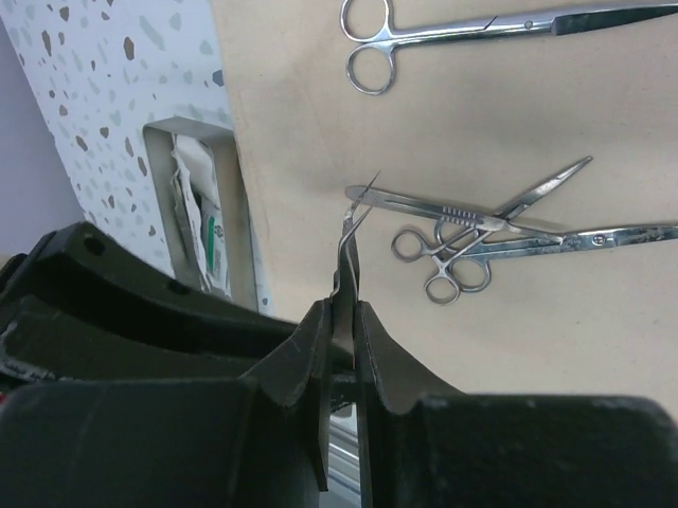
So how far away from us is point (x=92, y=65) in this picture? 15.3in.
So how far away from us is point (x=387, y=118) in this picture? 9.6in.
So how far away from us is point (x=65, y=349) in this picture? 4.6in.
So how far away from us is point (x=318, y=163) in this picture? 11.3in.
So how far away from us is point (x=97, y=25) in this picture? 14.1in.
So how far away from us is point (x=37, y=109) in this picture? 19.7in.
